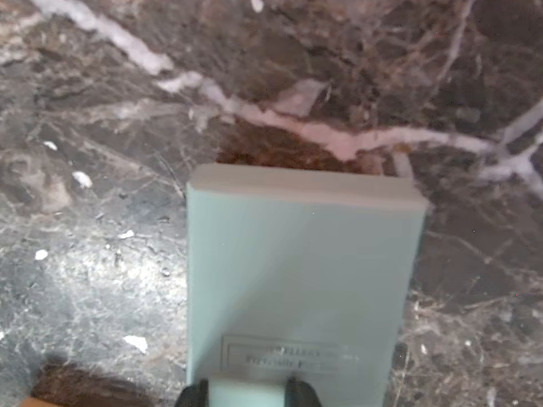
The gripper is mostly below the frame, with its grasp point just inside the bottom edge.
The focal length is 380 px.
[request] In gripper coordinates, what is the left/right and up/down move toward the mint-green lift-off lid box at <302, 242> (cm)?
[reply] 1.2 centimeters right and 4.1 centimeters up
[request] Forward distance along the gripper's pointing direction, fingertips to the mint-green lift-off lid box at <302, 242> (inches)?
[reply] 0.2 inches
